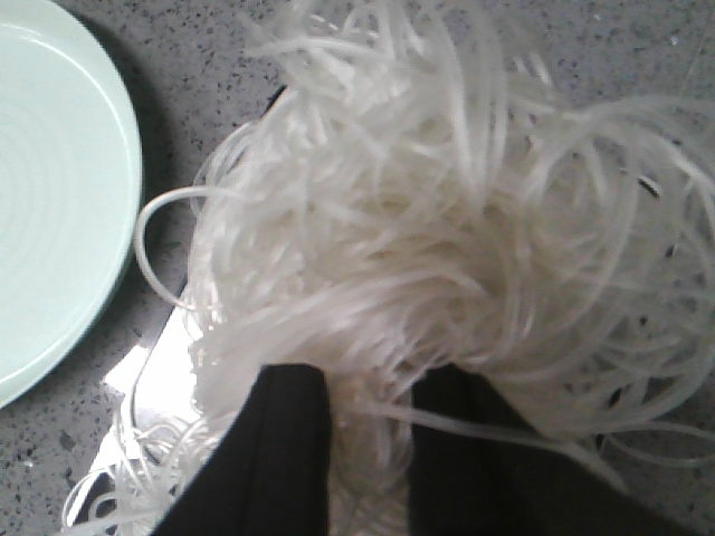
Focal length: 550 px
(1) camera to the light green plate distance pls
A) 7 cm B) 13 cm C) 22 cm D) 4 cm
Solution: C)
